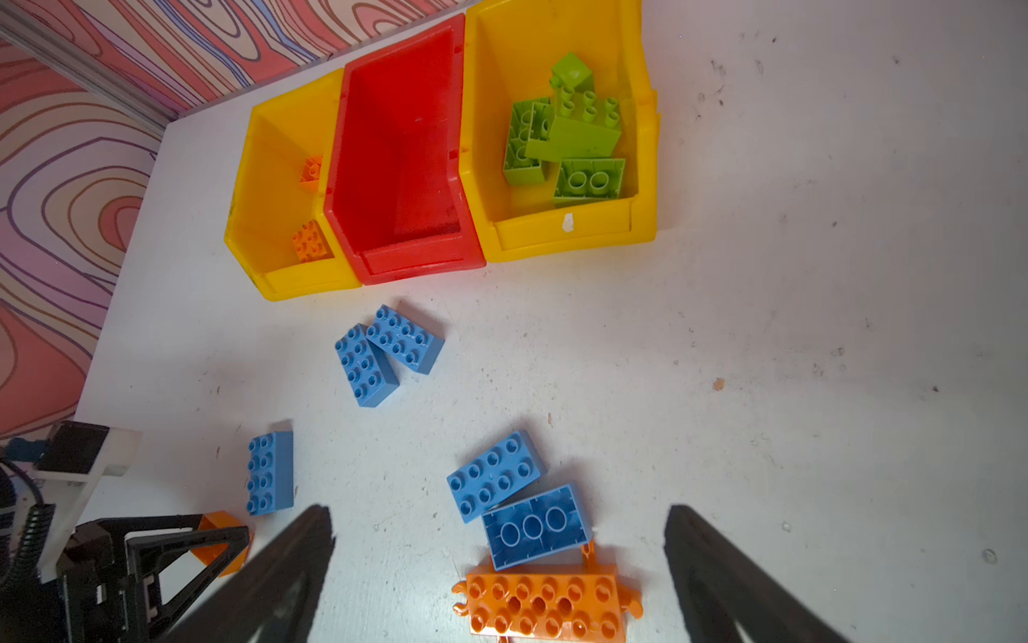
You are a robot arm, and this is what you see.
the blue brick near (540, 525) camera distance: 22.7 cm
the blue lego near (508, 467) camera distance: 24.6 cm
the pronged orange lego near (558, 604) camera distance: 21.6 cm
